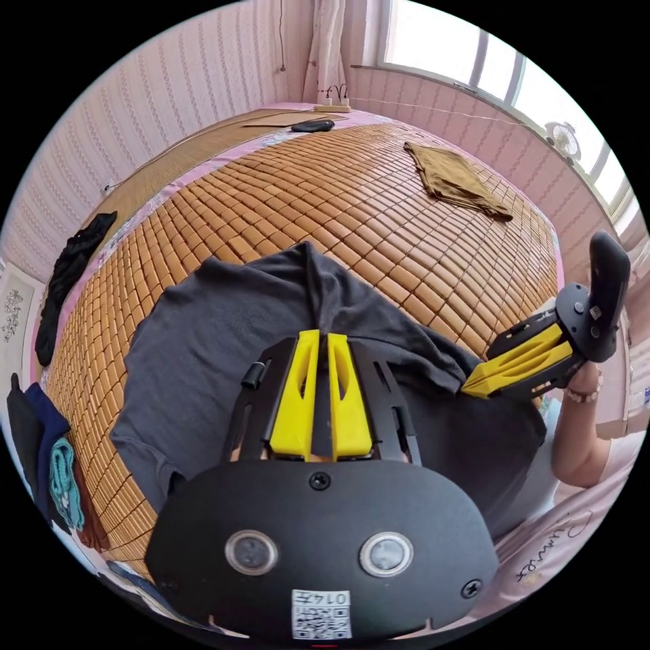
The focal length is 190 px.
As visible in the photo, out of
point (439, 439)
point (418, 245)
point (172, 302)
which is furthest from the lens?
point (418, 245)

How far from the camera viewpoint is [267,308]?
193 mm

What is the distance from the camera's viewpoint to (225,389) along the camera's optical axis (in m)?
0.161

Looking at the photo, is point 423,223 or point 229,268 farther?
point 423,223

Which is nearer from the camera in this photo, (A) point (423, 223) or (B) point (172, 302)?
(B) point (172, 302)

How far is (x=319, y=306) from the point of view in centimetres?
19.2

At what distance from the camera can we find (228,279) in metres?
0.199

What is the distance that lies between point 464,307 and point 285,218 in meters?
0.272

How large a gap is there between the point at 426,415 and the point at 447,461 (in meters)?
0.056

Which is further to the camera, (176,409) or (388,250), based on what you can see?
(388,250)

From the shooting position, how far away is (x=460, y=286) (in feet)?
0.688

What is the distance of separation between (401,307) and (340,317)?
7.0 cm

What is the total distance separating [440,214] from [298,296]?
28.9 centimetres

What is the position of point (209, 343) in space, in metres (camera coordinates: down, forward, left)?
(0.014, 0.176, 0.124)

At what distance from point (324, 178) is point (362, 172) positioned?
83 mm

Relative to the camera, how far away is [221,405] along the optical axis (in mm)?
155

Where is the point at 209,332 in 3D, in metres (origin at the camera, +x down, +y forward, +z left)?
(0.002, 0.181, 0.127)

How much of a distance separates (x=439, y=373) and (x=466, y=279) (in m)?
0.144

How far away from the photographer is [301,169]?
29.9 cm

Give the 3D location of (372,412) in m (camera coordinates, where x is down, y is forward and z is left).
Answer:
(0.032, 0.071, -0.018)

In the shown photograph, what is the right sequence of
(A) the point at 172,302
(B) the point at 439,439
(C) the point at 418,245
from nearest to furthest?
(B) the point at 439,439 → (A) the point at 172,302 → (C) the point at 418,245

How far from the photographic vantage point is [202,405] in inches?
6.06

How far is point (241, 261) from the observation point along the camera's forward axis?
0.720 ft
